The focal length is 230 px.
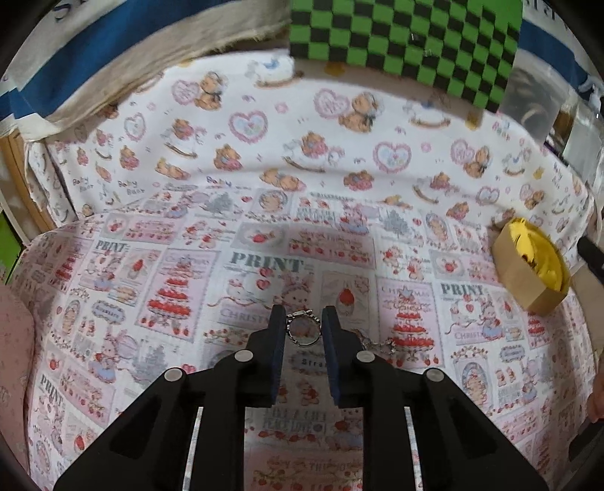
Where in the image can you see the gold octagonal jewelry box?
(529, 264)

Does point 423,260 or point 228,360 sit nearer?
point 228,360

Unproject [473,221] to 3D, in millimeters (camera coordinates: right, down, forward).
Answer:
(220, -39, 233)

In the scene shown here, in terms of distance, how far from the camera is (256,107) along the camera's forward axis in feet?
0.552

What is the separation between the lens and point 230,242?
0.604 ft

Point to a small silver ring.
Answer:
(303, 329)

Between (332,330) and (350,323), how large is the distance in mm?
58

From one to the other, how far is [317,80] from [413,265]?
0.176m

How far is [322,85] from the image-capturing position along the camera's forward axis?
0.491 ft

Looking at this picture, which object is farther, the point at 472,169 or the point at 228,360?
the point at 472,169

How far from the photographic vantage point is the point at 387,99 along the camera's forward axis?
151 mm

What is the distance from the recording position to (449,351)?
13.7 cm

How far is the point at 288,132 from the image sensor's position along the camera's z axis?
0.185 meters

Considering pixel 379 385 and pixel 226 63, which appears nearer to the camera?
pixel 379 385

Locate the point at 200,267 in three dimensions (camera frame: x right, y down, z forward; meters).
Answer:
(-0.077, 0.012, 0.167)

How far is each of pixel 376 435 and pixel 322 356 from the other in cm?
9.2

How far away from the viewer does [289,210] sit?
214 mm

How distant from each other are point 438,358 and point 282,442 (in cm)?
11.9

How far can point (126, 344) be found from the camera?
12.4 cm
